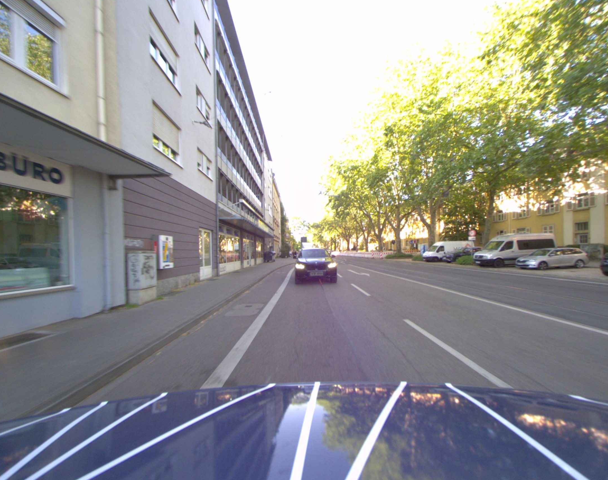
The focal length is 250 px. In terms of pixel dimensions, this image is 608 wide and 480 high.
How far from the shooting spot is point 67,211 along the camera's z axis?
17.8 feet

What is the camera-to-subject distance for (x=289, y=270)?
69.4ft

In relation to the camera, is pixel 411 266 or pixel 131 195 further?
pixel 411 266

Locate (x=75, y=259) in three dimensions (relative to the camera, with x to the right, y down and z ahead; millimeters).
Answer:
(-4594, 403, 5395)

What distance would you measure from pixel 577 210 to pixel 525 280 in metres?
23.0

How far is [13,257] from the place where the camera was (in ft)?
20.6

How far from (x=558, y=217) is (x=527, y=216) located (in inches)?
152

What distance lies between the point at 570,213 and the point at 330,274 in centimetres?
3032

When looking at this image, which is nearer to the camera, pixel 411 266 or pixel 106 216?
pixel 106 216

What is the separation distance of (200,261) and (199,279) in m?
1.00

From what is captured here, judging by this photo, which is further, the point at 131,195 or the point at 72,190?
the point at 131,195

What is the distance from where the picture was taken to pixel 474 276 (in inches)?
518

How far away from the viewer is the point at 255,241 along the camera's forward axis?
87.2 feet

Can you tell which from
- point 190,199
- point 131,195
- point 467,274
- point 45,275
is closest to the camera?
point 45,275

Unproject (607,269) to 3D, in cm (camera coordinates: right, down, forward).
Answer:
(1507, 144, 1174)

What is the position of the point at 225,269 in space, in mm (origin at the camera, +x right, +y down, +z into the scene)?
(-4767, 1825, 15867)

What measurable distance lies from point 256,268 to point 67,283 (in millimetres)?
16168

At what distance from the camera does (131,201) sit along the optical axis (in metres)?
7.14

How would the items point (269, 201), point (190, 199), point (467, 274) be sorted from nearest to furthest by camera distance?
point (190, 199) < point (467, 274) < point (269, 201)

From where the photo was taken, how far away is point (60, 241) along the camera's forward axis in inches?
216

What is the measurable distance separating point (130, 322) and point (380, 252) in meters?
44.0

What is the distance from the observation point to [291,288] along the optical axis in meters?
11.2

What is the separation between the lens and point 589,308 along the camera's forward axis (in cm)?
582
